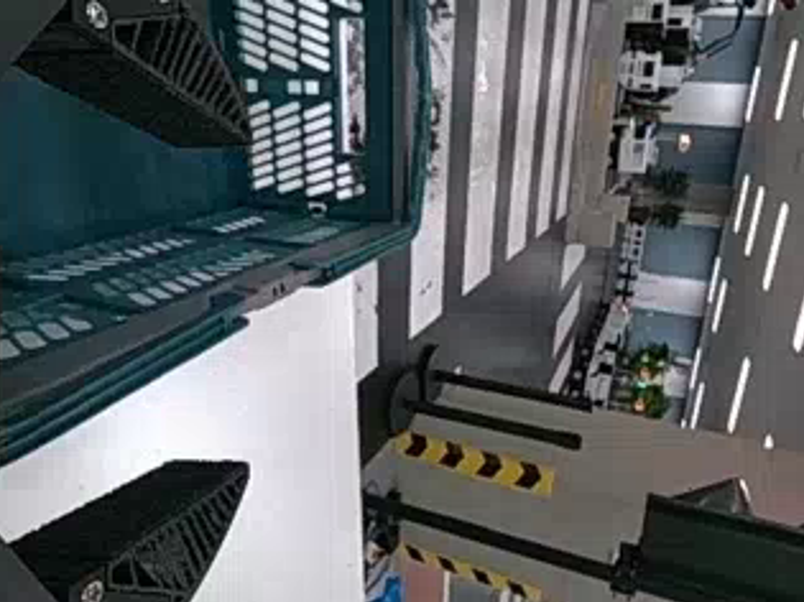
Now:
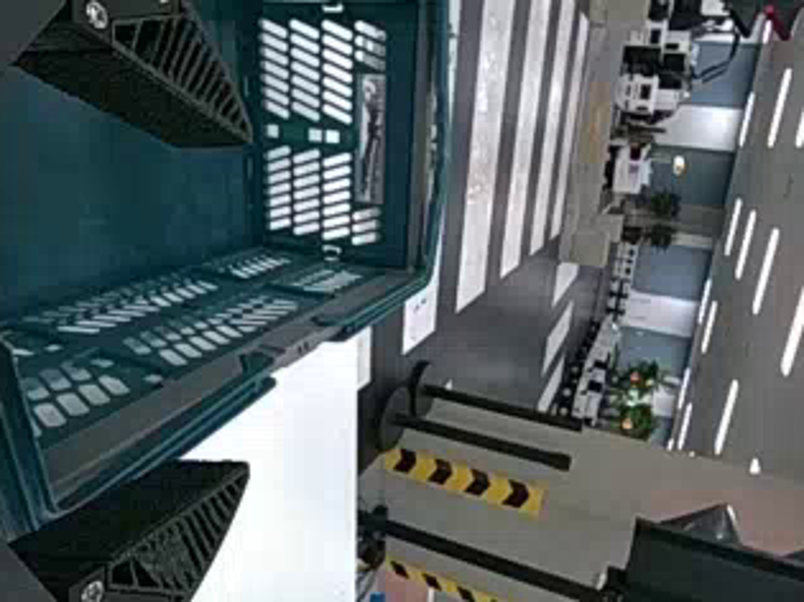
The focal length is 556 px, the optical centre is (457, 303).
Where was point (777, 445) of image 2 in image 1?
[790, 421]
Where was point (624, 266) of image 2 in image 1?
[632, 247]
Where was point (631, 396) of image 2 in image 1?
[642, 378]
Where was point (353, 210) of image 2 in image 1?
[336, 163]
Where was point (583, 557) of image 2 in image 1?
[596, 534]
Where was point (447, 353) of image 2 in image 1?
[456, 336]
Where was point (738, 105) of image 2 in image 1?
[745, 80]
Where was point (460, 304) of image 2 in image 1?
[467, 287]
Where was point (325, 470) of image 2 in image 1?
[325, 441]
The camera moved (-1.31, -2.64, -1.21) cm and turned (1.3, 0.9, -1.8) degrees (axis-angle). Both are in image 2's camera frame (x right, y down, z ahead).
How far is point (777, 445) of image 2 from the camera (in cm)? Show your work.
Match in image 1: (790, 421)
Lens distortion: small
Corrected for the turn = (790, 421) rotated by (-1.3, -0.9, 1.8) degrees = (776, 443)
Shift in y = 443 - 445 = -2 px, too small to triangulate
Estimated depth ≈ 570.4 cm
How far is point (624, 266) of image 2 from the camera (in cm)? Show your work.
Match in image 1: (632, 247)
Lens distortion: small
Corrected for the turn = (632, 247) rotated by (-1.3, -0.9, 1.8) degrees = (624, 265)
Shift in y = 265 - 266 = -1 px, too small to triangulate
Estimated depth ≈ 1389.2 cm
